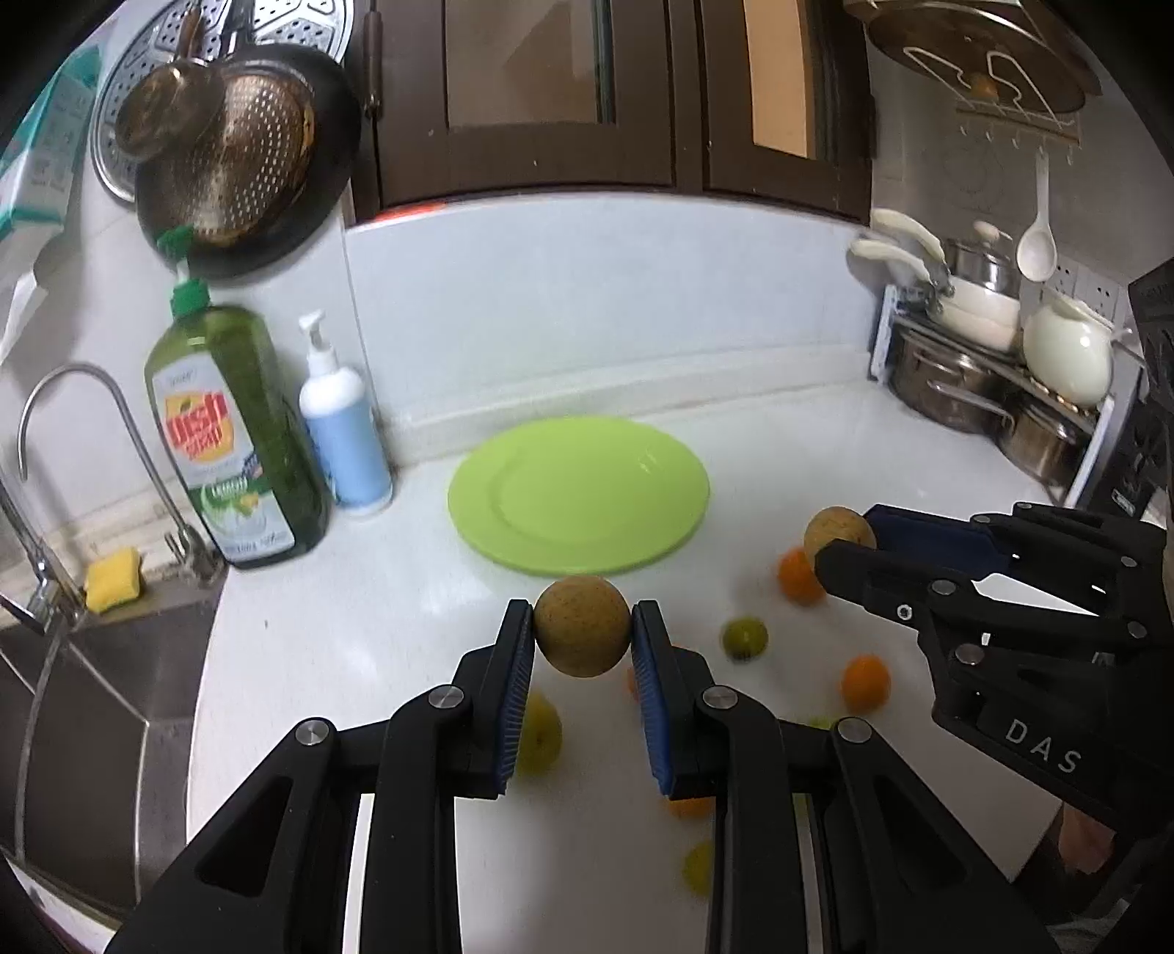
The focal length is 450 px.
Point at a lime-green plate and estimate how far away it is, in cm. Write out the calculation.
Pixel: (560, 494)
Edge pixels: (448, 500), (708, 490)
Size in the image = sqrt((708 - 448)^2 + (500 - 490)^2) = 260 px
Physical size: about 21.5 cm
Distance from the camera = focal length * physical size / size in the image = 450 * 21.5 / 260 = 37.2 cm
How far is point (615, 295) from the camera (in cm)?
43.4
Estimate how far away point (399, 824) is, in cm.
4.7
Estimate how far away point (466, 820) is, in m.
0.18
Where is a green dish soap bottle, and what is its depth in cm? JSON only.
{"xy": [238, 448], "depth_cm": 26.1}
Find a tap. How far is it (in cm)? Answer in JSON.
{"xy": [197, 558], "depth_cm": 30.9}
